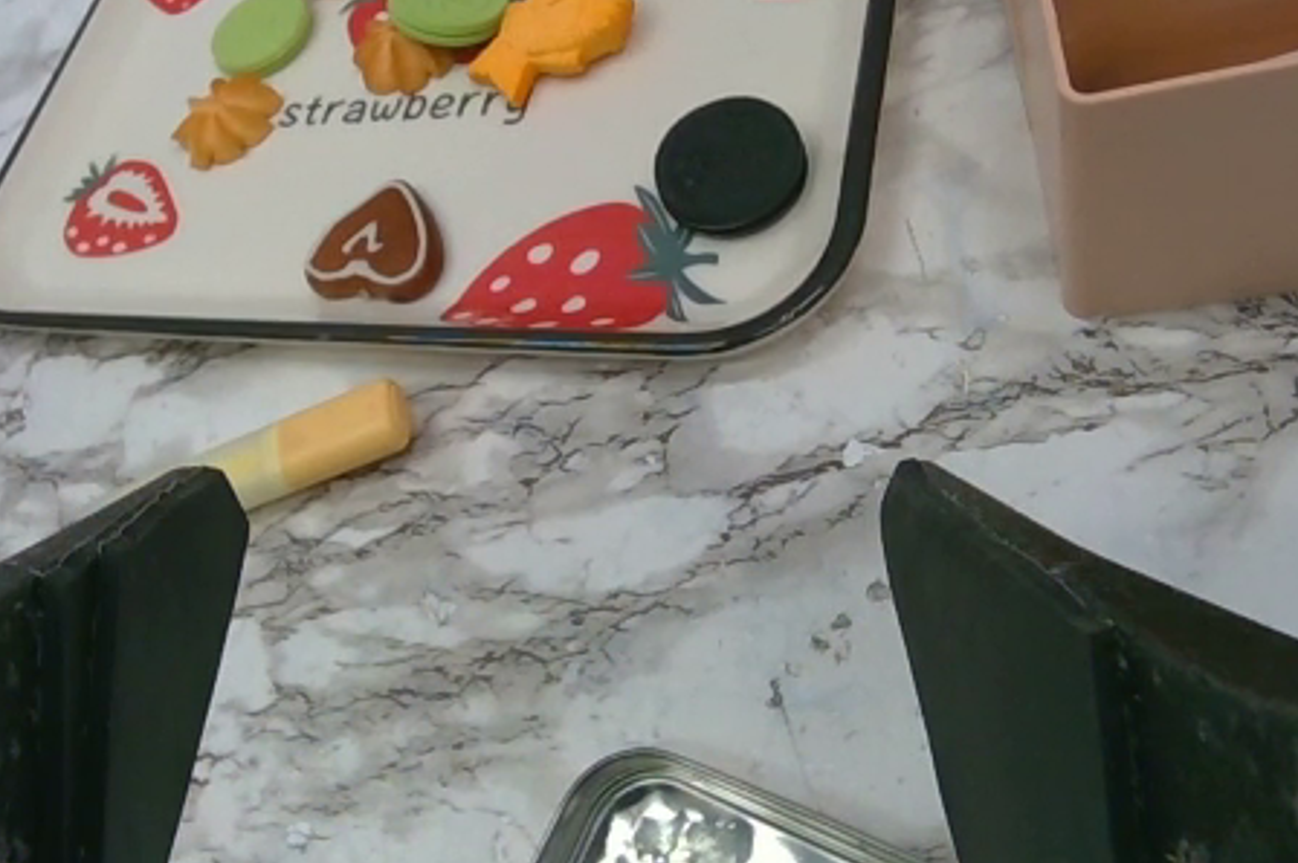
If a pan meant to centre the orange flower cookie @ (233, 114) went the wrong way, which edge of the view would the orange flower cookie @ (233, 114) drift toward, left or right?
left

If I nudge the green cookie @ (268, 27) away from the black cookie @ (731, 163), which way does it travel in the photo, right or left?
left

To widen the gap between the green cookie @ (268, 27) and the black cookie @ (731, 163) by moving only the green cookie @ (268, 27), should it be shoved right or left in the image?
left

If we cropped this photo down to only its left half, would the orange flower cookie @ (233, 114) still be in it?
yes

